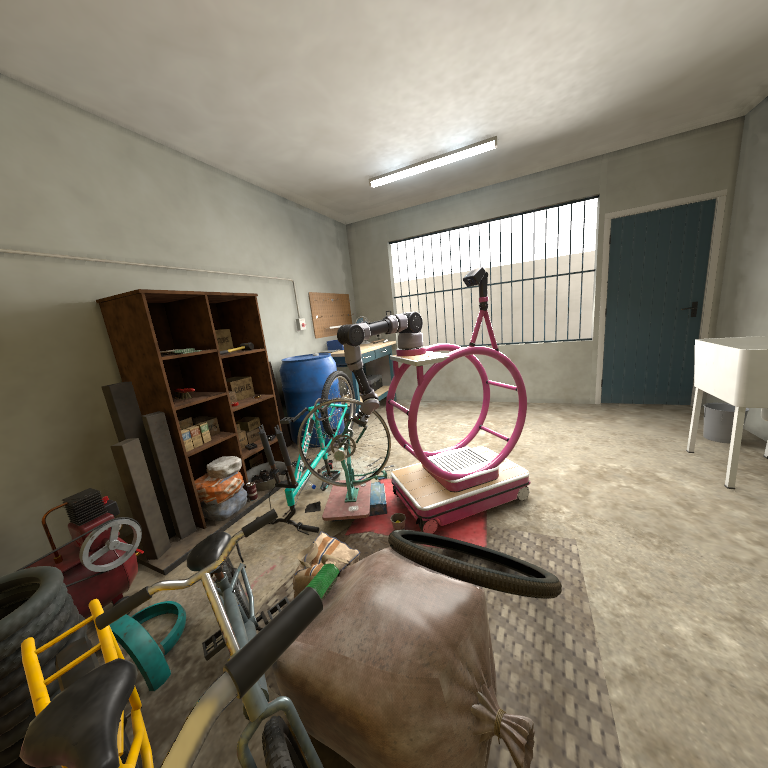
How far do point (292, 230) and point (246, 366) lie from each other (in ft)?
5.76

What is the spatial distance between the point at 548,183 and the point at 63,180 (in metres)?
4.01

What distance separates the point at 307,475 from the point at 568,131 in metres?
3.47

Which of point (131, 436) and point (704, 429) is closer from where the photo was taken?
point (131, 436)

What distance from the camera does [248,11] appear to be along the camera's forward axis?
129.7cm

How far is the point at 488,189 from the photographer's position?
11.242 ft

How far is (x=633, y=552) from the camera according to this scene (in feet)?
4.74

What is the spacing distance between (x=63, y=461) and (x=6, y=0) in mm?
2026

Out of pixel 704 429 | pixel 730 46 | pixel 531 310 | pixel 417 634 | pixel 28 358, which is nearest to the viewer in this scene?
pixel 417 634

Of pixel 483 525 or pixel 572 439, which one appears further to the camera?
pixel 572 439

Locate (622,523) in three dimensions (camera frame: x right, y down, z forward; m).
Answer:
(1.316, 0.770, 1.635)

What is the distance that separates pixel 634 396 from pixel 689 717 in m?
3.22

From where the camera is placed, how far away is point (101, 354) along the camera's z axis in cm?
180.6

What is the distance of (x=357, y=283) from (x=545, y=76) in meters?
2.94

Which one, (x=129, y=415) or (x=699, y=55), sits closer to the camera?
(x=129, y=415)

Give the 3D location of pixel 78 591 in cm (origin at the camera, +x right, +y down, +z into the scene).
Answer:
(-128.1, 87.0, 124.2)

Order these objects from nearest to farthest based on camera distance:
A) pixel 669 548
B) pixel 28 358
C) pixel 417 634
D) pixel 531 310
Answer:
pixel 417 634 → pixel 669 548 → pixel 28 358 → pixel 531 310

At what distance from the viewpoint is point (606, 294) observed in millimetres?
3214

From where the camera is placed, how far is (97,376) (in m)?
1.79

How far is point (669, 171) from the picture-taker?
9.147 ft

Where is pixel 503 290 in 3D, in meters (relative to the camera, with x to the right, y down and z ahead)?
(2.356, -1.843, 5.841)

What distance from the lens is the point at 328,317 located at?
3847 millimetres

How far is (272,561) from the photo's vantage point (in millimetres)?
1627
